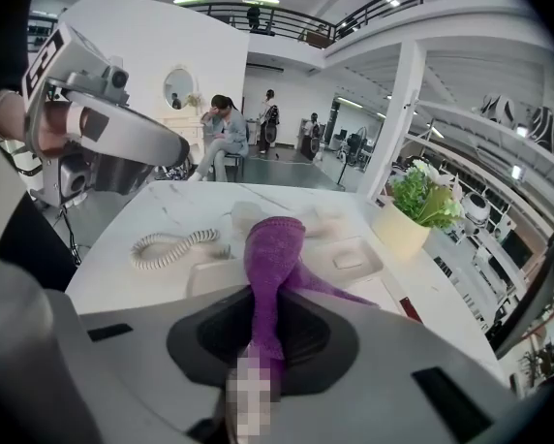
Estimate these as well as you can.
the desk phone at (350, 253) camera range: 15.5 cm
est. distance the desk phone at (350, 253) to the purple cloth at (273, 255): 10.3 cm
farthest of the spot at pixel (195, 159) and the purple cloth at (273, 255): The spot at pixel (195, 159)
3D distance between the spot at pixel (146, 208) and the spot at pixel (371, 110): 658.6 cm
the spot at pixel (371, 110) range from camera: 394.0 cm
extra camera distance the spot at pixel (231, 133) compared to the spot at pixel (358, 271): 132.4 cm
